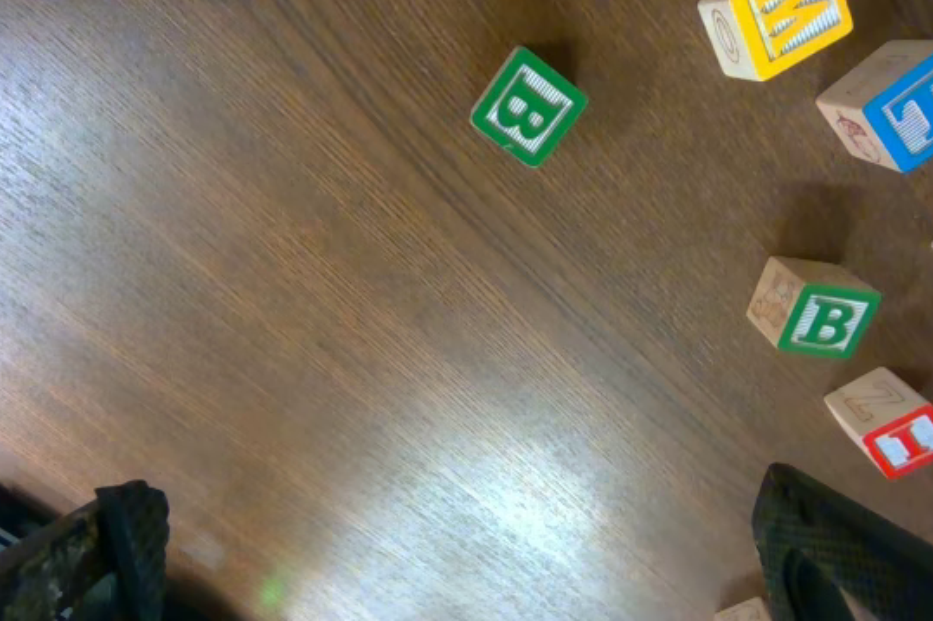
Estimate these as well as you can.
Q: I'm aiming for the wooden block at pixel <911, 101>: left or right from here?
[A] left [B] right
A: [B]
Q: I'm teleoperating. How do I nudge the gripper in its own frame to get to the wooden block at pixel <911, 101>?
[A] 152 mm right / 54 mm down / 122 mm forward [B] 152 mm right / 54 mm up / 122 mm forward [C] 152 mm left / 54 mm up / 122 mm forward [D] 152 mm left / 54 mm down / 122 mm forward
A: [B]
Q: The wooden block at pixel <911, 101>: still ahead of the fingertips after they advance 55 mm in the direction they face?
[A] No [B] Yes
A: [B]
